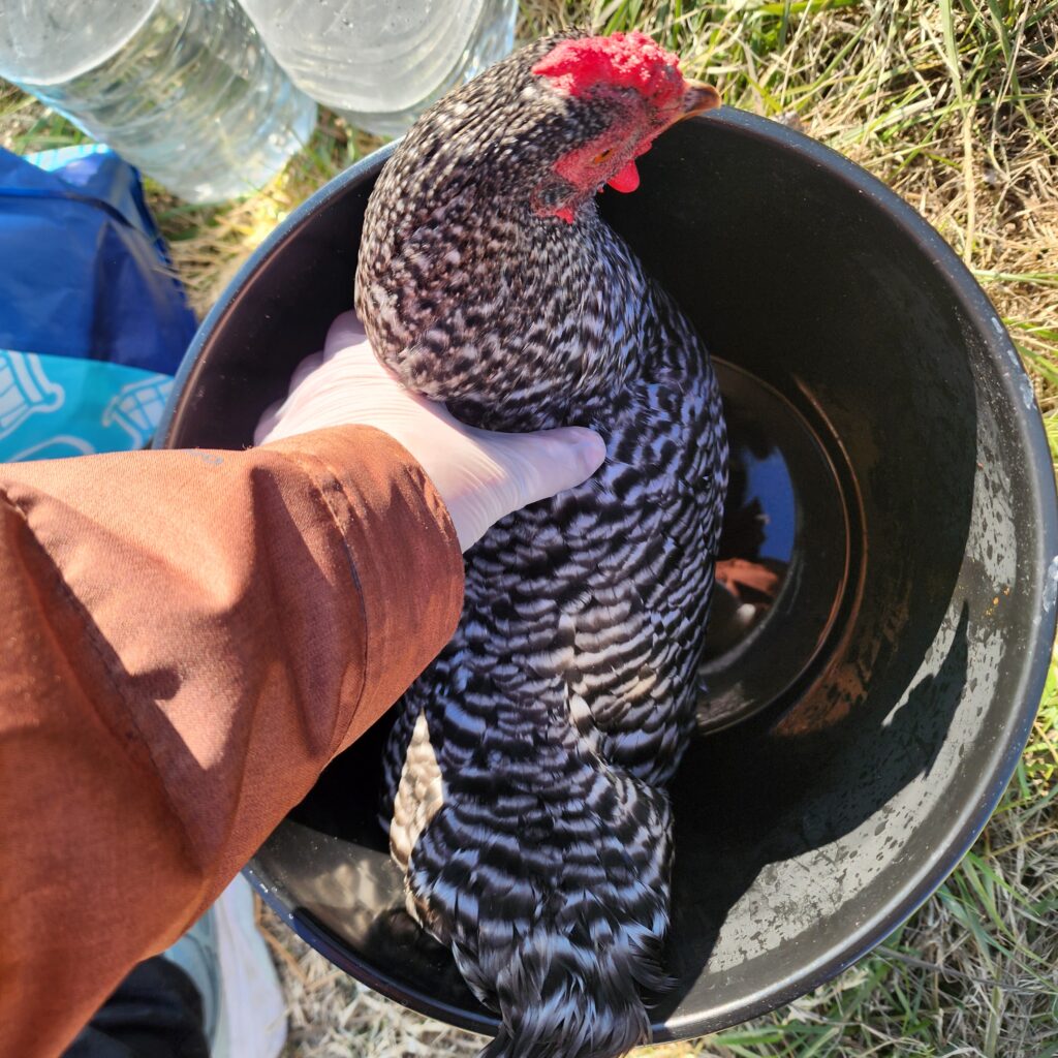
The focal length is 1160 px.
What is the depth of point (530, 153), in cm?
39.2
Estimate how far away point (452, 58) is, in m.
0.652
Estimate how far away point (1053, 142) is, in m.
0.592
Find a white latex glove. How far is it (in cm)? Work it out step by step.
Position in the image: (432, 433)
Endpoints: (292, 379), (571, 487)
Apparent span = √((571 - 292)² + (487 - 379)²) = 299 px
Real span ≈ 12.0 cm
Depth = focal length × real span / apparent span = 1160 × 12.0 / 299 = 46.6 cm
